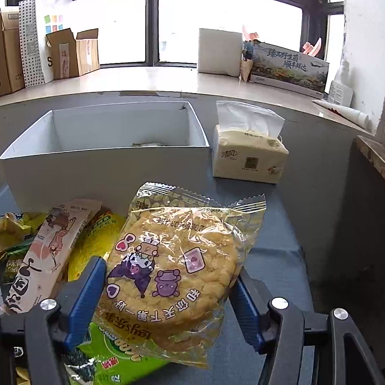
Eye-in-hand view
how much farther is the printed carton near (x=289, y=64) compared to the tissue pack near (x=250, y=154)
Report lengths in centimetres. Number only. Answer: 25.1
Now determine: the spot at pixel (x=95, y=270) or the spot at pixel (x=127, y=196), which is farther from the camera? Answer: spot at pixel (x=127, y=196)
Work out how far the spot at pixel (x=259, y=190) is from the camera's viewpoint. Report lengths in centimetres. Number only. Answer: 40.7
If I'm looking through this camera, how far away is the white box near (x=105, y=165)? Report lengths in centimetres. Number only. Answer: 25.3
Estimate how far from the lens the spot at pixel (x=38, y=246) is. Report lengths in centimetres. Number only. Answer: 20.9
What's the range from the camera to the spot at pixel (x=162, y=141)? Report lengths in centimetres. Number only. Answer: 45.2
Quick one: depth of the spot at pixel (x=227, y=75)? Report lengths in centimetres. Number only. Answer: 75.5
